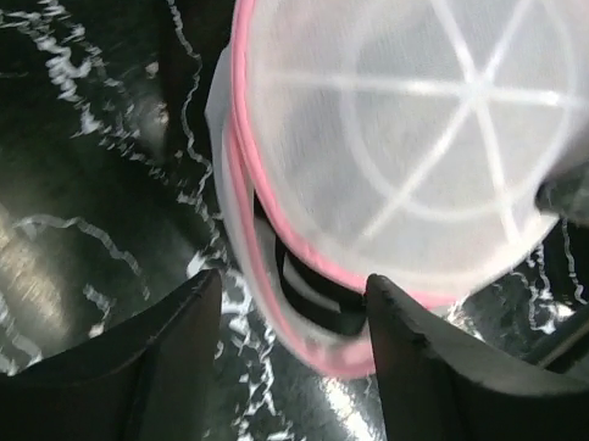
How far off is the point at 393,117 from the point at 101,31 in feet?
0.432

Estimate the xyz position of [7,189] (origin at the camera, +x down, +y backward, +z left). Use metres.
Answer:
(-0.013, -0.201, 0.121)

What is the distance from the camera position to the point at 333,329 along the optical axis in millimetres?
188

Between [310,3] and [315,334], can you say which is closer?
[310,3]

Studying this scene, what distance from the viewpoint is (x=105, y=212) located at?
8.56 inches

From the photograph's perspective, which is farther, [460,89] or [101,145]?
[101,145]

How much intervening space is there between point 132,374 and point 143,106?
164 millimetres

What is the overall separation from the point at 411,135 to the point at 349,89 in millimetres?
26

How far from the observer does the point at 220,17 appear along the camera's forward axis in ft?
0.716

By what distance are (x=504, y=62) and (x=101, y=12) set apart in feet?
0.529

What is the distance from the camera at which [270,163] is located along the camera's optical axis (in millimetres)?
151

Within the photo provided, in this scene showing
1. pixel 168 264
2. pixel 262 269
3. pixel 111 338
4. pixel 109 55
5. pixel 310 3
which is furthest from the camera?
pixel 168 264

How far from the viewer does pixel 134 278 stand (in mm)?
229

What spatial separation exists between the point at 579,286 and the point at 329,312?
0.267 m

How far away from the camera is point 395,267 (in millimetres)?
172

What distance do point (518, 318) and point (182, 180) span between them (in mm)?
257

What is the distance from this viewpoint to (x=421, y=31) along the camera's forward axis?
0.149 metres

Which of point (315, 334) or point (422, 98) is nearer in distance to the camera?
point (422, 98)

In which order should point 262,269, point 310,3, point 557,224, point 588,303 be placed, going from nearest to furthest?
point 310,3
point 262,269
point 557,224
point 588,303

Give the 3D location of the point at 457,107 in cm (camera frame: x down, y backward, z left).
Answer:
(-3.8, -15.8, -5.5)

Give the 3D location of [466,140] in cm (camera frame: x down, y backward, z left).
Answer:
(-2.8, -16.3, -5.9)

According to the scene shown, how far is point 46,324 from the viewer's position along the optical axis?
0.716 ft

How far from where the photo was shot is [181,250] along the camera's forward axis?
0.234 meters
